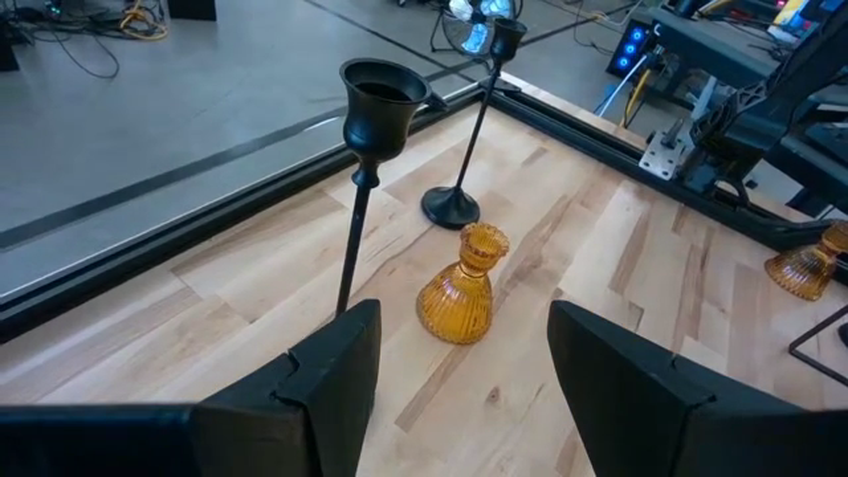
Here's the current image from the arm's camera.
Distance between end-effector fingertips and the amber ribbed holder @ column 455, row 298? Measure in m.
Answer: 0.249 meters
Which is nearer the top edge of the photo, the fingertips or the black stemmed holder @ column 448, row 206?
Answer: The black stemmed holder @ column 448, row 206
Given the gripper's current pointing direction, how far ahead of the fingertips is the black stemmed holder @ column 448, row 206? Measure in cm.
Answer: 36.5 centimeters
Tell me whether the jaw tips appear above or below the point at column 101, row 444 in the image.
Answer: Above
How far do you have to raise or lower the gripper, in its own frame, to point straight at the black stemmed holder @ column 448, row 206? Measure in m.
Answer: Down: 0.069 meters
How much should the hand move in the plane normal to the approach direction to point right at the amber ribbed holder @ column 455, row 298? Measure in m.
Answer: Right: 0.012 meters, down: 0.110 meters
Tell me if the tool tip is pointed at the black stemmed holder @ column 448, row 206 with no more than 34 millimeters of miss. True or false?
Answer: False
